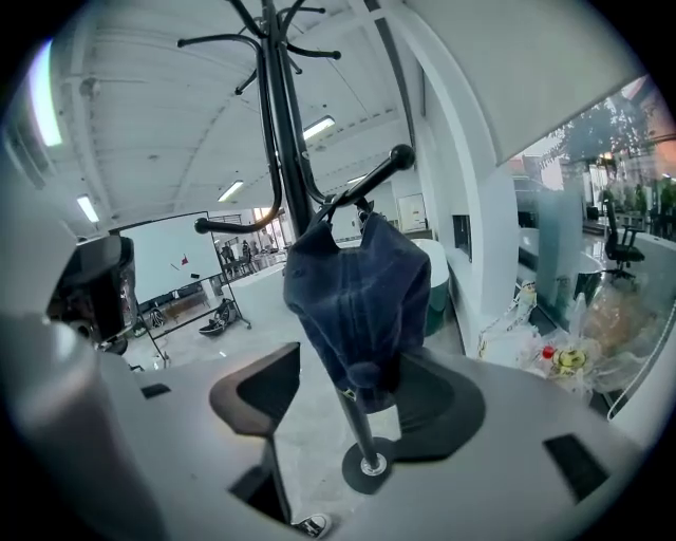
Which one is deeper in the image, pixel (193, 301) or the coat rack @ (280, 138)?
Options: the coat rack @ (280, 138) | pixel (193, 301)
pixel (193, 301)
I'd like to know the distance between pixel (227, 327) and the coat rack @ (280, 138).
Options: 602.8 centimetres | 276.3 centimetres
276.3 centimetres
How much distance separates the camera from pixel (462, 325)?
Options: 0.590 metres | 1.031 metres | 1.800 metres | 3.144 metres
1.031 metres
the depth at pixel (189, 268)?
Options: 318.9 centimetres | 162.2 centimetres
162.2 centimetres
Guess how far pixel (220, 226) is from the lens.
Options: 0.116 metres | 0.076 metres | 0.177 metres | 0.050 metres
0.177 metres
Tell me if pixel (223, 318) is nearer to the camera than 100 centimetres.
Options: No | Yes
No
